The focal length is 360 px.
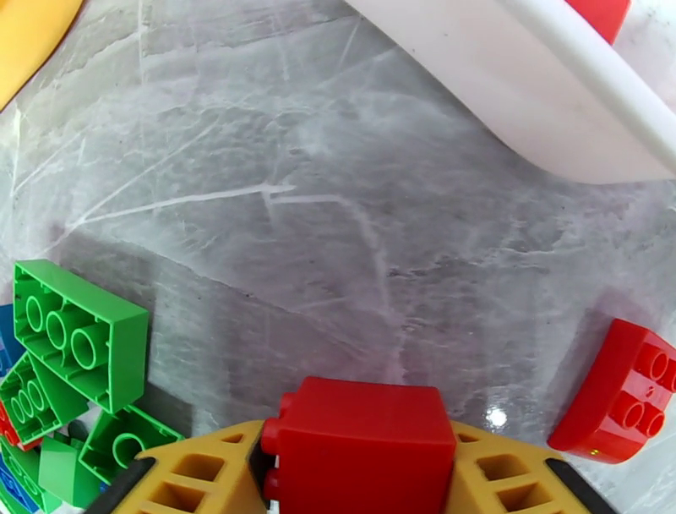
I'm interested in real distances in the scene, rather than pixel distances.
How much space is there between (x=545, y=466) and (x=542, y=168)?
79 millimetres

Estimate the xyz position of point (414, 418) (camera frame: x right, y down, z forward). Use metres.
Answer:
(0.015, 0.036, 0.073)

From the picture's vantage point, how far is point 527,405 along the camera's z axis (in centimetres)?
9.3

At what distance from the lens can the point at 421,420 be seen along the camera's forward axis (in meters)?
0.072

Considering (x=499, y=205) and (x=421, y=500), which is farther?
(x=499, y=205)

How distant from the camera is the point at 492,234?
92 millimetres

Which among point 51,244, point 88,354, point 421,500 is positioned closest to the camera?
point 421,500

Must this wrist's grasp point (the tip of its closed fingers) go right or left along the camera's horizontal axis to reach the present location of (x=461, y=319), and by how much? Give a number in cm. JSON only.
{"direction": "right", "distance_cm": 2.9}

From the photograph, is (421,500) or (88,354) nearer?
(421,500)

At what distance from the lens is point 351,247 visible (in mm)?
96

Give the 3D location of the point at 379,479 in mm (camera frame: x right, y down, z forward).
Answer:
(7, 46, 63)

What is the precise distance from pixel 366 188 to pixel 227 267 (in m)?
0.045

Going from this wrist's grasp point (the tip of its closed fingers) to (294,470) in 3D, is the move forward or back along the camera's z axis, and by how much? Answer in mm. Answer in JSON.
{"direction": "back", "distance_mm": 26}

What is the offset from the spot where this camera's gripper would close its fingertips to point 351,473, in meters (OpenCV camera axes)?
(-0.001, -0.005, -0.027)

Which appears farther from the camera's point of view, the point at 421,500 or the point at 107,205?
the point at 107,205

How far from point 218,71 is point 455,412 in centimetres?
12.9

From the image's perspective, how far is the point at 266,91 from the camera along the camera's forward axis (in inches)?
3.79

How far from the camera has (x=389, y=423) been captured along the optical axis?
0.070 metres

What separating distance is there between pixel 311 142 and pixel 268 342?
0.190ft

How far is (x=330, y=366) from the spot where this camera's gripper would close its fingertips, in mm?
21

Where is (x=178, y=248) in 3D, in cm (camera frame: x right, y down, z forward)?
(-5.2, -0.3, 10.1)

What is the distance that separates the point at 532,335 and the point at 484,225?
3.6 cm

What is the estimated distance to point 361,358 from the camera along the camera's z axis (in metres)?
0.097

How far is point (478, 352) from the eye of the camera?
94 mm

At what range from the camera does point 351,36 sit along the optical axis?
0.305 feet

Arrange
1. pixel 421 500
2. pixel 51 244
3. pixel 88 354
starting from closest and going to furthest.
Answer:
pixel 421 500, pixel 88 354, pixel 51 244

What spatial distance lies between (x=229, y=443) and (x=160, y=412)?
2.00 inches
